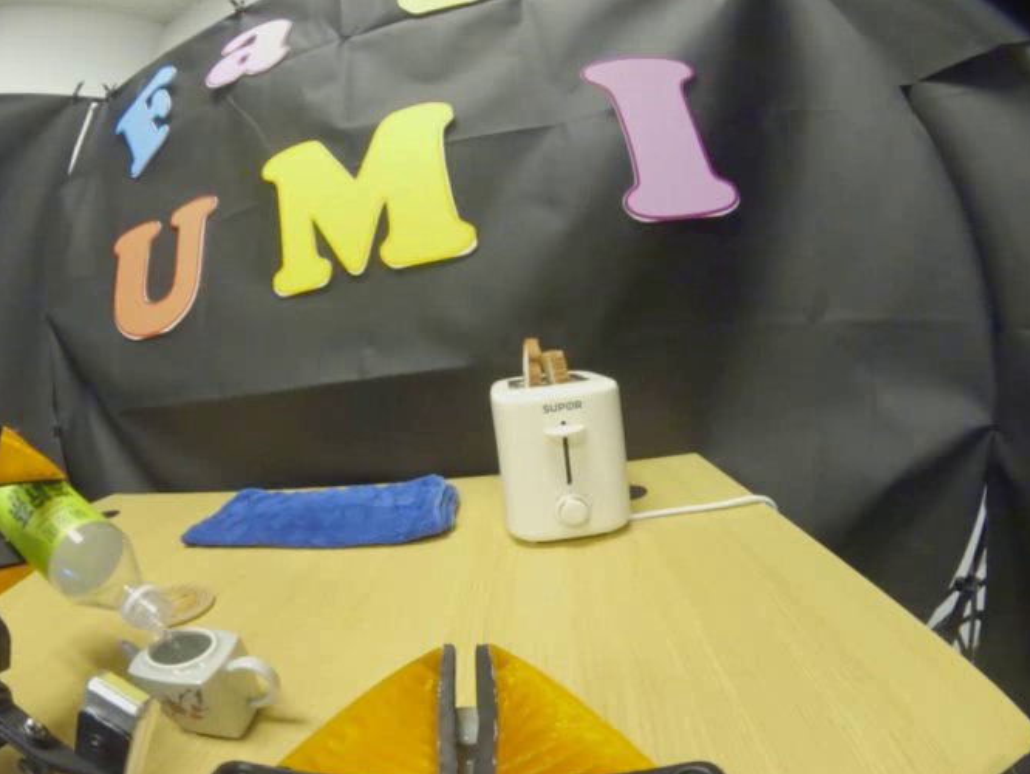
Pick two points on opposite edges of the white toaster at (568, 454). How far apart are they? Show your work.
True span ≈ 11.9 cm
Edges: (500, 462), (623, 449)
Span in pixels = √((623 − 500)² + (462 − 449)²) = 124 px
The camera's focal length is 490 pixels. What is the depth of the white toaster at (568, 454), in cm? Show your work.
Depth = focal length × true span / span in pixels = 490 × 11.9 / 124 = 47.0 cm
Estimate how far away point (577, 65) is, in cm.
54.2
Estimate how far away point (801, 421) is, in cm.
57.1
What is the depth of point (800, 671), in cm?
20.7
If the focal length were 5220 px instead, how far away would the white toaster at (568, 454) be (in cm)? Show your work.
Depth = focal length × true span / span in pixels = 5220 × 11.9 / 124 = 501.0 cm
